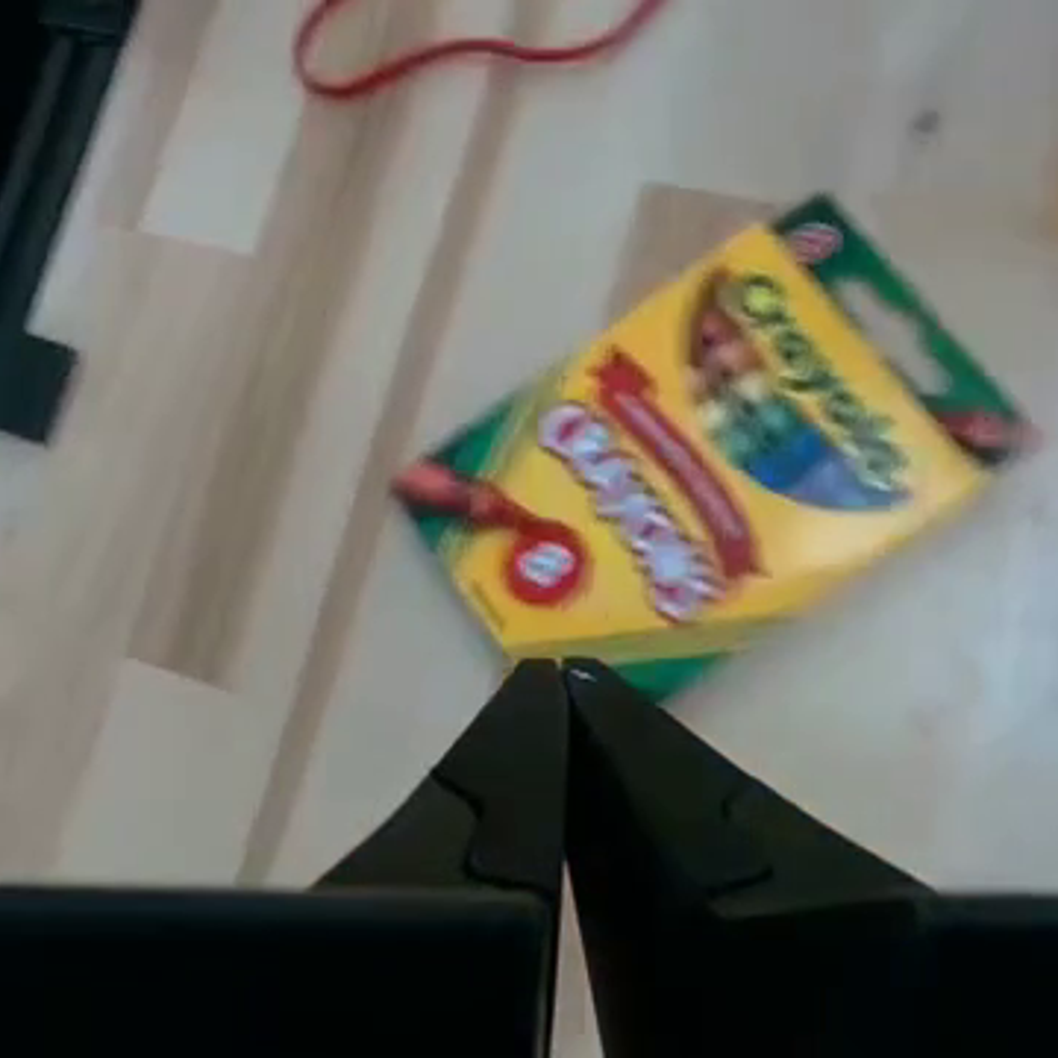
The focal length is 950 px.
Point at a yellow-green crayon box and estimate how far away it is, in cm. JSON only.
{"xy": [733, 454], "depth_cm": 19.2}
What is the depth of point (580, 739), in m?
0.083
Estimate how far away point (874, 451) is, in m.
0.188
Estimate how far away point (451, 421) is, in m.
0.217
